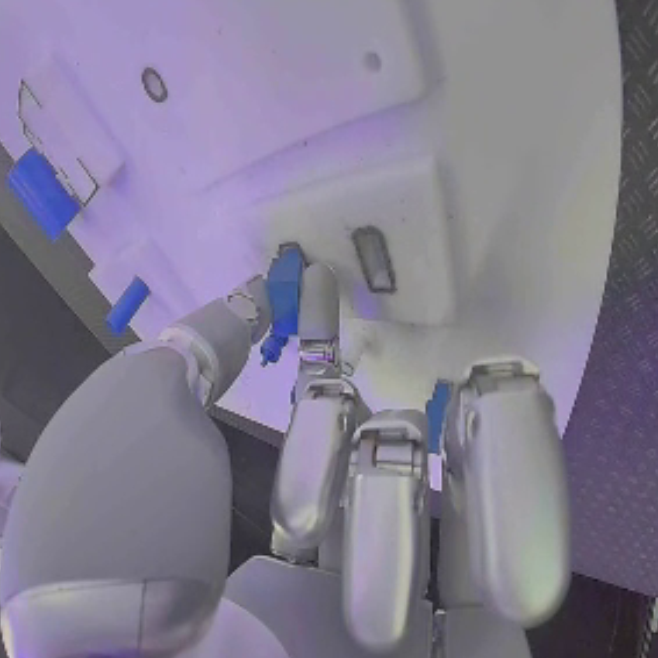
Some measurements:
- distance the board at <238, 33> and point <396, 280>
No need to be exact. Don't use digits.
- eighty-five millimetres
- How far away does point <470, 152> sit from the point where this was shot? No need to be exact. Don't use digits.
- eighty-five millimetres
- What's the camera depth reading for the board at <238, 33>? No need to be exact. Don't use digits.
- seventy-nine millimetres
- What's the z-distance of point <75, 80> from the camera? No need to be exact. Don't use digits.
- one hundred thirteen millimetres
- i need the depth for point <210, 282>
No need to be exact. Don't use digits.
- one hundred eighty-six millimetres
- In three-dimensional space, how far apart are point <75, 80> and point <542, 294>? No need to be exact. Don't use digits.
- two hundred twenty-six millimetres
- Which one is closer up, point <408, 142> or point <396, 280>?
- point <408, 142>
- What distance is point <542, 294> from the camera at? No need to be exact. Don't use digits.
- one hundred millimetres
